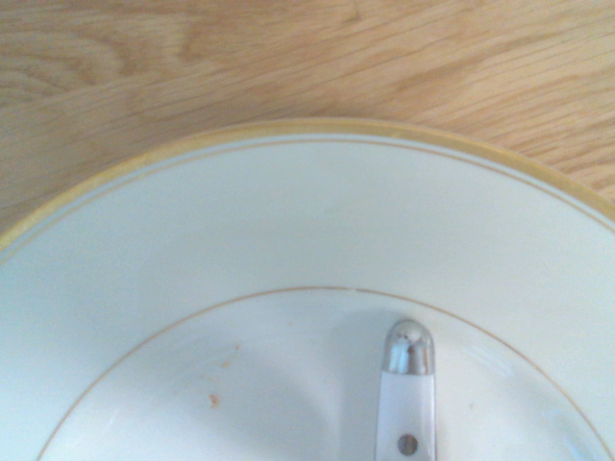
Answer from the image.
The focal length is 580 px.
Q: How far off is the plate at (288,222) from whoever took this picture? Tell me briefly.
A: Somewhere near 0.149 meters.
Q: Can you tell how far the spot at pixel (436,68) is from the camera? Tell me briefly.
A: That's 0.167 meters.
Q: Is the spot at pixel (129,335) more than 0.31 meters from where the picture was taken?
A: no
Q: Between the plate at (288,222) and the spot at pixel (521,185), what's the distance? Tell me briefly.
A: Approximately 0.058 meters.
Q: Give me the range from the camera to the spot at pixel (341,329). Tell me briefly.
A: 0.155 meters.
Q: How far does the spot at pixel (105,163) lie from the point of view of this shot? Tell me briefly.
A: Maybe 0.173 meters.
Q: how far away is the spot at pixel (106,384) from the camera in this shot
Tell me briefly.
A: About 0.155 meters.
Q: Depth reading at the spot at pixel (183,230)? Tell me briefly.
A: The depth is 0.149 meters.
